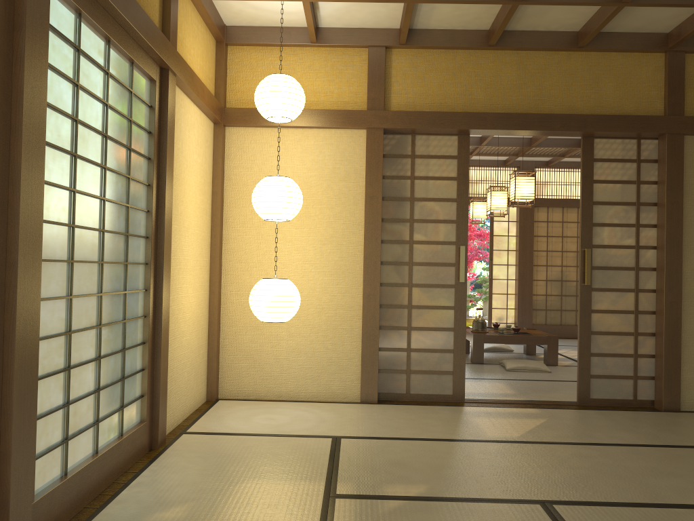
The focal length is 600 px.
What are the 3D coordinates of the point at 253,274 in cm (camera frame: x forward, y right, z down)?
(493, -76, 11)

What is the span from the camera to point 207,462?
326 centimetres

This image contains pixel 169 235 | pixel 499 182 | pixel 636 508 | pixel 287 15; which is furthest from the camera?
pixel 499 182

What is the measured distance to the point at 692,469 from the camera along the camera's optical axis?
3341 millimetres

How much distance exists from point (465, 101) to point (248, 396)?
300cm

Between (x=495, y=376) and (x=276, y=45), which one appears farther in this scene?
(x=495, y=376)

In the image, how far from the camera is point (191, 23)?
4.16 meters

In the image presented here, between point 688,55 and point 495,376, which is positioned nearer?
point 688,55

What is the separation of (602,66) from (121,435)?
4.48 m

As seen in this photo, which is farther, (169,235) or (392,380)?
(392,380)

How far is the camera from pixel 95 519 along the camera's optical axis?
2.49 meters

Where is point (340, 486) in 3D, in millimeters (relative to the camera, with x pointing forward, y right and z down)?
(2944, -32, 1107)

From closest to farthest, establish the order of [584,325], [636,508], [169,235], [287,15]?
[636,508] < [169,235] < [287,15] < [584,325]

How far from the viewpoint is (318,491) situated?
2.87 metres

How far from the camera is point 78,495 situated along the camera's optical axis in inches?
102

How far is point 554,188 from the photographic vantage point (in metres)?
10.2

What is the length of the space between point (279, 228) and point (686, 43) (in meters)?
3.61

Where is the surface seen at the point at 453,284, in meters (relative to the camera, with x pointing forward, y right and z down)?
(5.03, 0.89, 0.20)

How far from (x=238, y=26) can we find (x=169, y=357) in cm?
275

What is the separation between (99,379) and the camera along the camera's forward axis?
2817 millimetres

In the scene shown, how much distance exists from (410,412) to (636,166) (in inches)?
109

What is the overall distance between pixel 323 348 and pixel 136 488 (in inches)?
88.1

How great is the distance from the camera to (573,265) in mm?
10208
